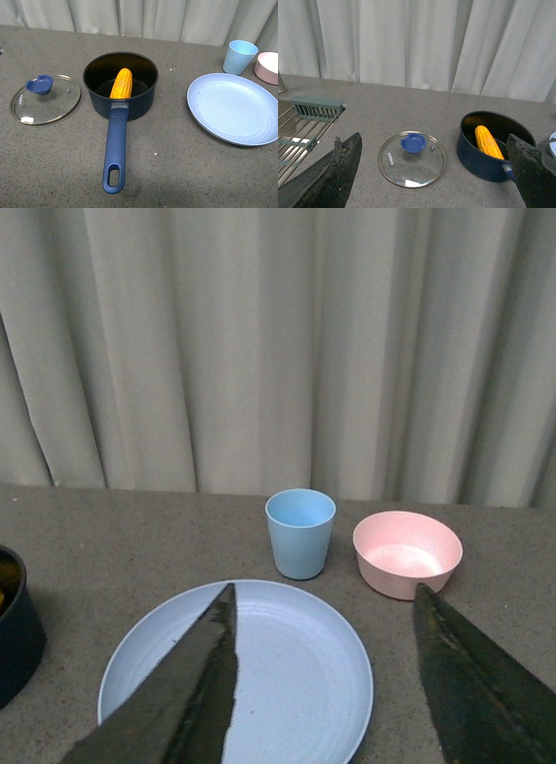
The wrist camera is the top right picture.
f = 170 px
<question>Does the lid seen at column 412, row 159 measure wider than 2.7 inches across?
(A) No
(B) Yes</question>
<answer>B</answer>
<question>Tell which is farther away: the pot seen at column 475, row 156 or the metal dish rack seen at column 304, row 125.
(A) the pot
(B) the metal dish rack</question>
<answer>B</answer>
